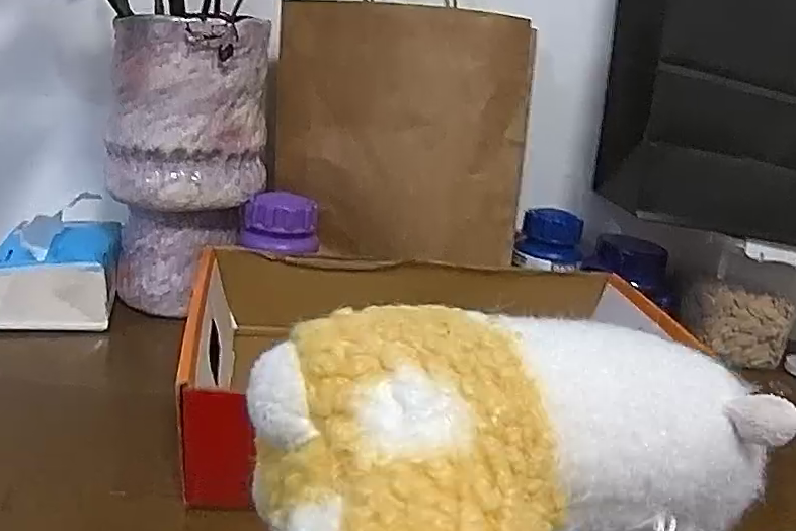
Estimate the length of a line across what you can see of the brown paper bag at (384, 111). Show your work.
True size ≈ 20.3 cm
Opposite edges: (277, 103), (526, 122)
Apparent size = √((526 - 277)² + (122 - 103)²) = 250 px
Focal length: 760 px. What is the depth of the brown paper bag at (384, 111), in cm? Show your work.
Distance = focal length · true size / apparent size = 760 · 20.3 / 250 = 61.7 cm
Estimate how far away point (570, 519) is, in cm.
13.8
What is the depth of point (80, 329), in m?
0.541
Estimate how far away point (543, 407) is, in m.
0.138
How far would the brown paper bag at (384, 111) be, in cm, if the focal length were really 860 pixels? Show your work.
Distance = focal length · true size / apparent size = 860 · 20.3 / 250 = 69.8 cm
